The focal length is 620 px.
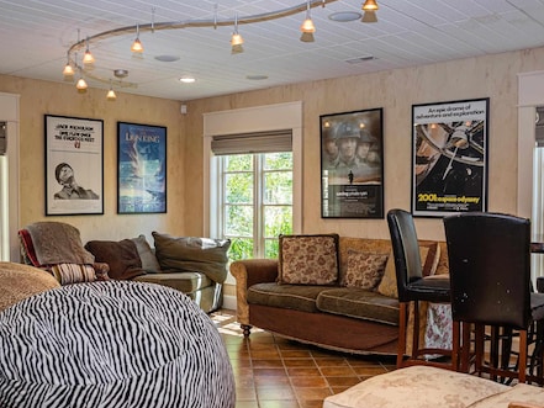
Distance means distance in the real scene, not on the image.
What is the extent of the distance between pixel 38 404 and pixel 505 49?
4.19 m

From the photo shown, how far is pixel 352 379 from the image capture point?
14.4 feet

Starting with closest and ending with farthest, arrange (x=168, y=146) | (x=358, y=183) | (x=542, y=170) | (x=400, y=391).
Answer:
(x=400, y=391) → (x=542, y=170) → (x=358, y=183) → (x=168, y=146)

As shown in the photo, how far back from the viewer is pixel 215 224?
7.49 m

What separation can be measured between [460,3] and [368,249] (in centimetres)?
249

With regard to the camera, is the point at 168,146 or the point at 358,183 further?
the point at 168,146

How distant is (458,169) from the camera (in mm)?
5232

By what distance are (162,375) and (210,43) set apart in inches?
110

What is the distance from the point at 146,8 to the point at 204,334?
6.83ft

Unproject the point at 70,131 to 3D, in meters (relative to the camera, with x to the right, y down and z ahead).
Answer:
(-2.07, -0.75, 6.52)

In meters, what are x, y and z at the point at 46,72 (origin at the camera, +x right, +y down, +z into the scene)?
(-2.09, -1.22, 5.89)

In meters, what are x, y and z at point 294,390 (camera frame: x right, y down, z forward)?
(0.15, 1.24, 4.14)

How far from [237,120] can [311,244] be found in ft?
6.64

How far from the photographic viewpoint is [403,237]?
3.76 meters

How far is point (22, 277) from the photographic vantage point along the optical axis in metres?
4.25

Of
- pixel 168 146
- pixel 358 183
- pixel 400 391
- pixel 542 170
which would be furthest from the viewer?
pixel 168 146

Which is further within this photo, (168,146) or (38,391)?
(168,146)

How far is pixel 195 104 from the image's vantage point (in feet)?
24.9

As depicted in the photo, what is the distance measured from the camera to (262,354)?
5093 mm

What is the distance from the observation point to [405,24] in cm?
421

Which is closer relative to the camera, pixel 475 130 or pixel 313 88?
pixel 475 130

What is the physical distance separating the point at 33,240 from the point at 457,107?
3968 millimetres

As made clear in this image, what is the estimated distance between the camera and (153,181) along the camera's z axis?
7344 mm
